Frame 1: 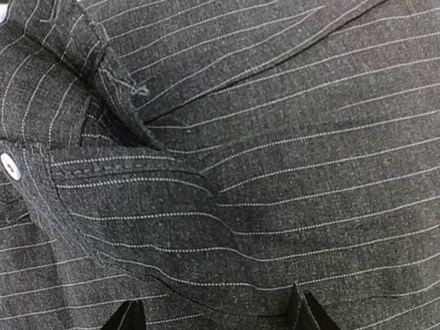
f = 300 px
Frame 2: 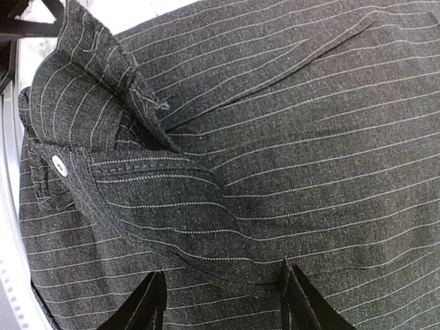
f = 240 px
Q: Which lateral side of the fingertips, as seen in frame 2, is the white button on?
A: left
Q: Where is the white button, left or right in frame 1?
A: left
